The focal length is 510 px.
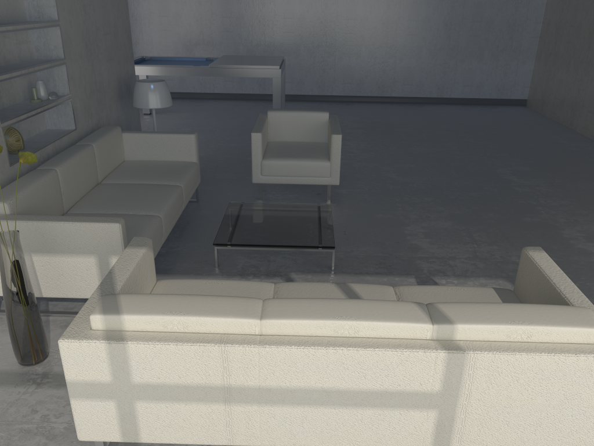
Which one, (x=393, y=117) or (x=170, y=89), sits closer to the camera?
(x=393, y=117)

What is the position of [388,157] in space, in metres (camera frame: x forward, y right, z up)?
(5.74, 1.02, 0.73)

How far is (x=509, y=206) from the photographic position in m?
4.43

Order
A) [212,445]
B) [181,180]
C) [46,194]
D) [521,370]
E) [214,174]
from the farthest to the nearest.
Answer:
[214,174] > [181,180] > [46,194] > [212,445] > [521,370]

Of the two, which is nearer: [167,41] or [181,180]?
[181,180]

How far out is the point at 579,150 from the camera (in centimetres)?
616

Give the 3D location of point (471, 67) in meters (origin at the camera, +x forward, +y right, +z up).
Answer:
(8.48, 2.88, 2.56)

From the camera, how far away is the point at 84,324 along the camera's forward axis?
175cm

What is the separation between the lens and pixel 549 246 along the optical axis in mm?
3720

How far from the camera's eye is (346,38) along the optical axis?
8343mm

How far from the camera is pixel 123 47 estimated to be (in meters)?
4.81

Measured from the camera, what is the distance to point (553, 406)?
1723 millimetres

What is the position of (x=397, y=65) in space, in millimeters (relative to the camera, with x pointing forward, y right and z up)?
(8488, 1661, 2599)

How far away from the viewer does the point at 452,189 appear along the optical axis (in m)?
4.80

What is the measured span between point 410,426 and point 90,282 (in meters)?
1.75

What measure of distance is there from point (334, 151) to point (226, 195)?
1046 mm

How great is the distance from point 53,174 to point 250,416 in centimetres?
205

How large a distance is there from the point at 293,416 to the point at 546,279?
46.1 inches

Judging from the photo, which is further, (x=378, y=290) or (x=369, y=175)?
(x=369, y=175)

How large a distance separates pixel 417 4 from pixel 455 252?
19.2ft

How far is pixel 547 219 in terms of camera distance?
418 centimetres

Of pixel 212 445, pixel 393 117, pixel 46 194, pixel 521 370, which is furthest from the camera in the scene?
pixel 393 117

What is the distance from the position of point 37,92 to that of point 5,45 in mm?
343
